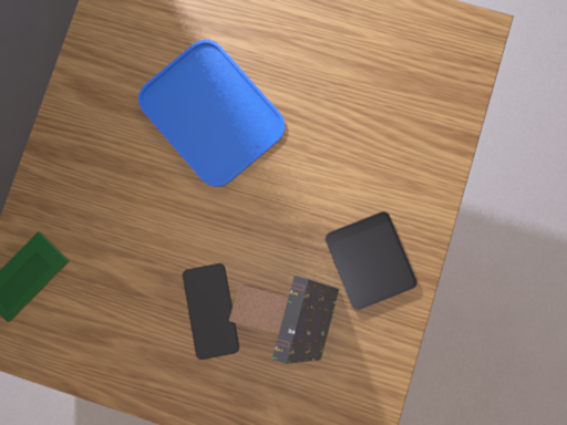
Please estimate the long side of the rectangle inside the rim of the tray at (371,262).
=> about 129 mm
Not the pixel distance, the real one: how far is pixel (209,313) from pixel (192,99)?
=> about 364 mm
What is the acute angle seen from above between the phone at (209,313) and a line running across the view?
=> about 79 degrees
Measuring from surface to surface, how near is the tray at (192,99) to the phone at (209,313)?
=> about 128 mm
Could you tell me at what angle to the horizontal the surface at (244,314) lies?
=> about 0 degrees
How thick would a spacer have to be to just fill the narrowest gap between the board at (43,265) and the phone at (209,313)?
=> about 192 mm
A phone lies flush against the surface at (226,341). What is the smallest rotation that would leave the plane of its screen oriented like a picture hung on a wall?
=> about 90 degrees
